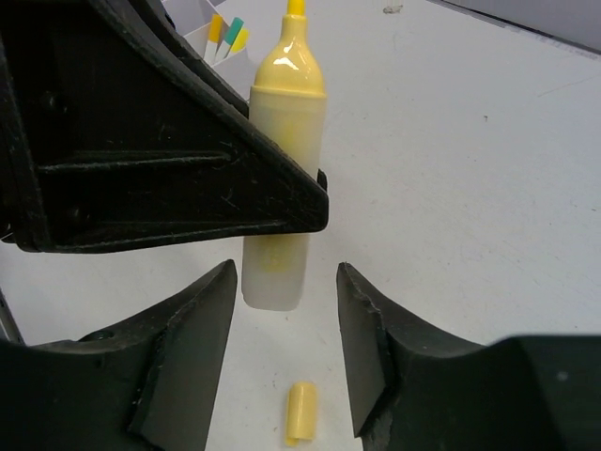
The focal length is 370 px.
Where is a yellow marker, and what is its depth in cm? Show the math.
Pixel: (301, 415)
Opposite edges: (286, 413), (316, 414)
Apparent span = √((316 − 286)² + (414 − 413)²) = 30 px
Real span ≈ 2.3 cm
Depth = focal length × real span ÷ apparent span = 370 × 2.3 ÷ 30 = 28.4 cm
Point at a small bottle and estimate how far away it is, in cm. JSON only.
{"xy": [288, 88], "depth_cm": 10.5}
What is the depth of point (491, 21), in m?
0.536
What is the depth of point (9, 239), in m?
0.102
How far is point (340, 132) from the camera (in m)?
0.447
